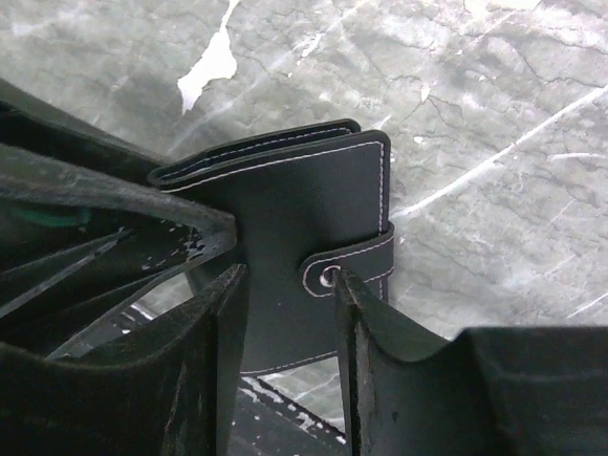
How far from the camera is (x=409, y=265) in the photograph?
18.3cm

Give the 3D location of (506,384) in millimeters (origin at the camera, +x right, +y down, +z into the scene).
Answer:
(16, 12, 32)

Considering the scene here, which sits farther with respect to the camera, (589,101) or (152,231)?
(589,101)

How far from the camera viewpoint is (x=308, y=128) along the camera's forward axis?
0.146 metres

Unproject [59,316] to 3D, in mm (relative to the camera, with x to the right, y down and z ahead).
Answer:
(-71, 26, 119)

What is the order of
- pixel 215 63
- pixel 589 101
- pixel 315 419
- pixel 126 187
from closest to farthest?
pixel 126 187
pixel 589 101
pixel 215 63
pixel 315 419

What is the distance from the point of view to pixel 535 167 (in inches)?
6.28

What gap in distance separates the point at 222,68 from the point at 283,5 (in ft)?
0.116

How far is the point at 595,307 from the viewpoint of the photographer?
0.565 ft

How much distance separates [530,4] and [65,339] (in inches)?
7.34

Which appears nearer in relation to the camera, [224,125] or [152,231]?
[152,231]

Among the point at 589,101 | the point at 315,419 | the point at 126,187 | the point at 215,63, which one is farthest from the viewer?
the point at 315,419

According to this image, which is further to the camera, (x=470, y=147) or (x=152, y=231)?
(x=470, y=147)

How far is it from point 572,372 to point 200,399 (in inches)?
2.91

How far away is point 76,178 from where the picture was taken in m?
0.096

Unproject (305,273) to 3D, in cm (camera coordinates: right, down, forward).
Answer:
(0.1, 1.7, 15.3)

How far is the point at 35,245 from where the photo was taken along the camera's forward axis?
4.09 inches

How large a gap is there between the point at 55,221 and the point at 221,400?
0.062 meters

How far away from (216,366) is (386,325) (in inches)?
1.71

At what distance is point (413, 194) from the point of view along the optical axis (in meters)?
0.173

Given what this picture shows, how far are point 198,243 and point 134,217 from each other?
0.023 m

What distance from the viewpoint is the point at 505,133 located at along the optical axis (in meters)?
0.158

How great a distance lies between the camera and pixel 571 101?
150 mm
